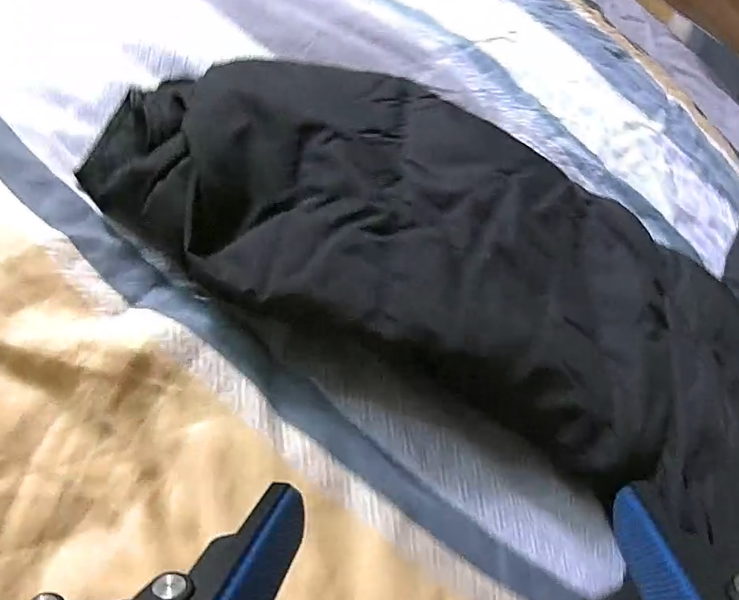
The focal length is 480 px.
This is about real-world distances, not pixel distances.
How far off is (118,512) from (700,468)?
0.282 m

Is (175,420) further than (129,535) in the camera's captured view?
Yes

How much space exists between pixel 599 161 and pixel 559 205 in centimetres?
24.5

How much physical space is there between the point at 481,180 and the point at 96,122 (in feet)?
0.661

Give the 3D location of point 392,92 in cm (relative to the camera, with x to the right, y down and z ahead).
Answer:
(0.8, -10.7, 23.1)

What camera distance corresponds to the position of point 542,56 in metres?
0.541

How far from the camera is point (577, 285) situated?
23.2cm

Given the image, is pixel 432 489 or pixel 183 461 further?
pixel 432 489

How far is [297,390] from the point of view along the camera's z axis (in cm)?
18.7

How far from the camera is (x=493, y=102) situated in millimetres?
397

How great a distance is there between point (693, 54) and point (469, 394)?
4.879 feet

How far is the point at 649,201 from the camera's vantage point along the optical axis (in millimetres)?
456

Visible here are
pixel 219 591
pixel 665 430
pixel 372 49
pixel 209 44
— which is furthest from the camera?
pixel 372 49

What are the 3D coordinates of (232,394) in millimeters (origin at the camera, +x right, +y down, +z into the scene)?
(-53, 34, 176)

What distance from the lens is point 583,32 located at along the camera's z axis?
743 millimetres

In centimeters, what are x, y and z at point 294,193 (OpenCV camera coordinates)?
(-2.9, -4.0, 17.7)

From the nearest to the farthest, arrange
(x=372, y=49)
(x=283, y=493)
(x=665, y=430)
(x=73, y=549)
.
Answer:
(x=283, y=493)
(x=73, y=549)
(x=665, y=430)
(x=372, y=49)

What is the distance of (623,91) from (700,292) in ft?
1.665

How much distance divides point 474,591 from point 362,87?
0.235 m

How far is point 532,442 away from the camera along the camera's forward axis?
19.6 cm

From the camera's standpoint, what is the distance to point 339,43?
0.338 m

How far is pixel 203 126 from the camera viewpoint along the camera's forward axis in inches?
6.88

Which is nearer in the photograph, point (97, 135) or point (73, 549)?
point (73, 549)
